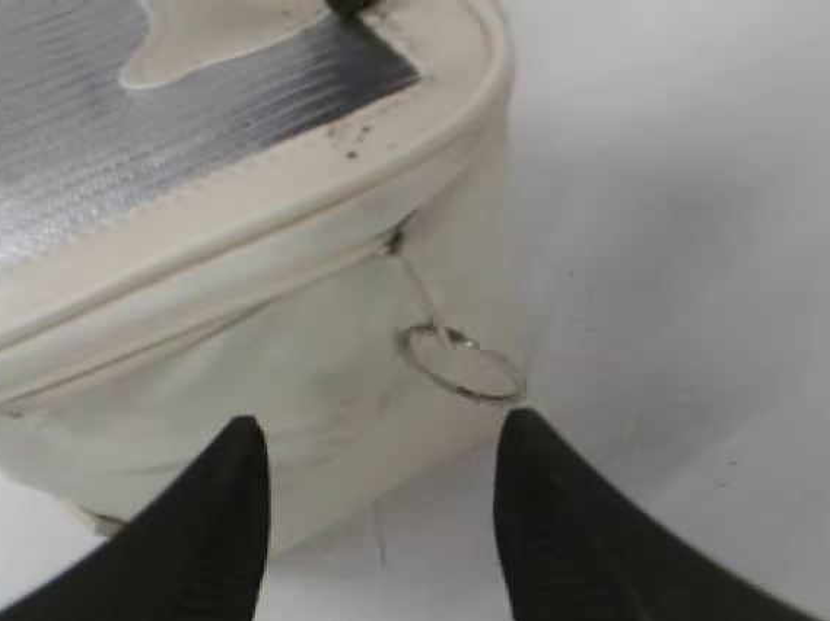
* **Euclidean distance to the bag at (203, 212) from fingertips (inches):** 2.1
